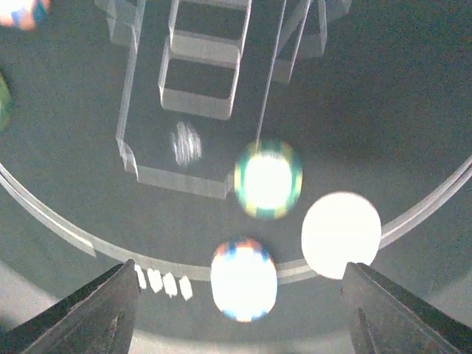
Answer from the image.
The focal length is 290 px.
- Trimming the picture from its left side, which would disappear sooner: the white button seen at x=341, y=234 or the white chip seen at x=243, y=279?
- The white chip
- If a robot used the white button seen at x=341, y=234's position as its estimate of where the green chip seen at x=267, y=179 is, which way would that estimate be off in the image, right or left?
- Right
